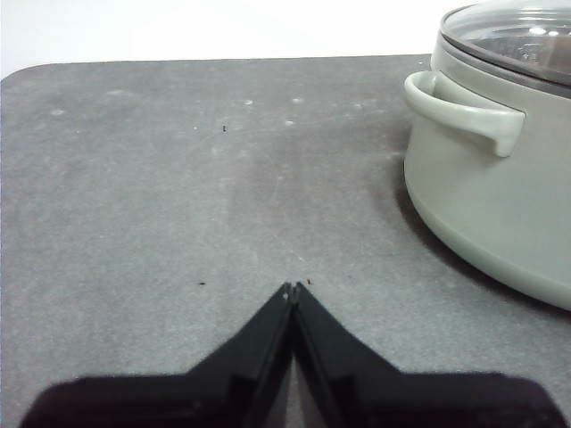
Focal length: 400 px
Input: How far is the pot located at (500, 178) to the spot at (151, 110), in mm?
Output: 427 millimetres.
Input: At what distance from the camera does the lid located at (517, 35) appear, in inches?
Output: 12.9 inches.
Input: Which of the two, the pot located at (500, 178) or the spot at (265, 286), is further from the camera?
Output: The spot at (265, 286).
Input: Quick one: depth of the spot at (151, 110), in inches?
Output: 20.2 inches.
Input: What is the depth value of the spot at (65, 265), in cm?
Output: 28.6 centimetres.
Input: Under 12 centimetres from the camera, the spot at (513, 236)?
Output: No.
